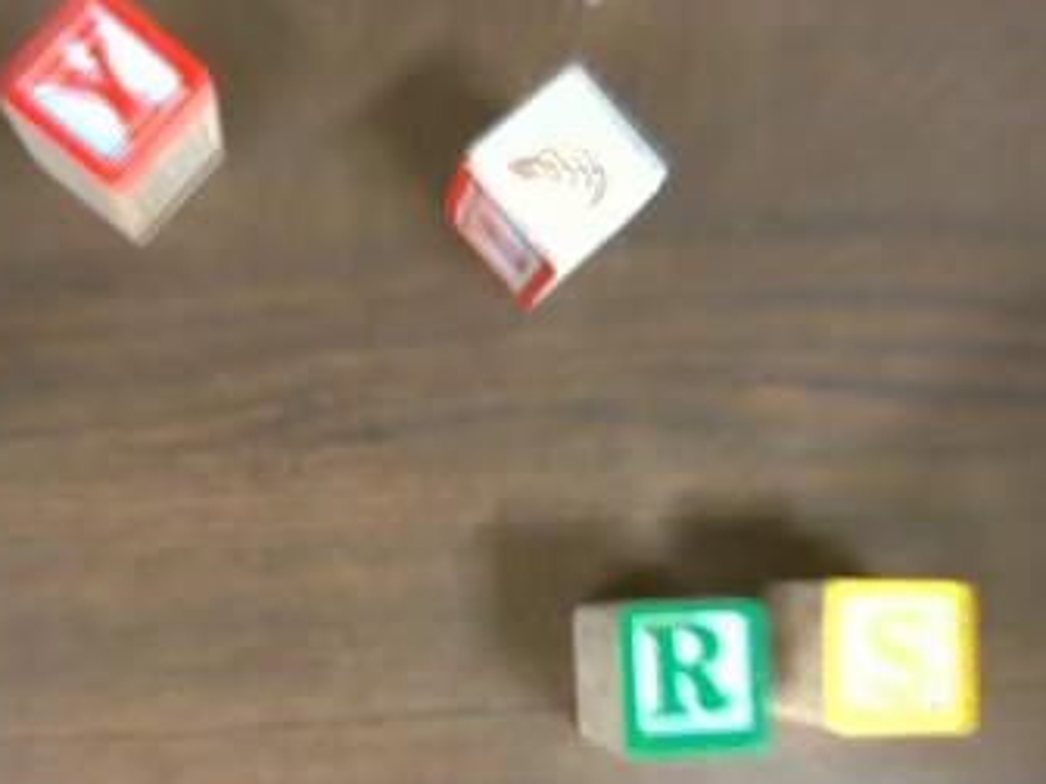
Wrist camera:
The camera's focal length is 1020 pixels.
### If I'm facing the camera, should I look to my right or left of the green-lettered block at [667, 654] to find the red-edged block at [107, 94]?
right

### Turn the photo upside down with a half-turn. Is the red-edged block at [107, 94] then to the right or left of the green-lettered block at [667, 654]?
right

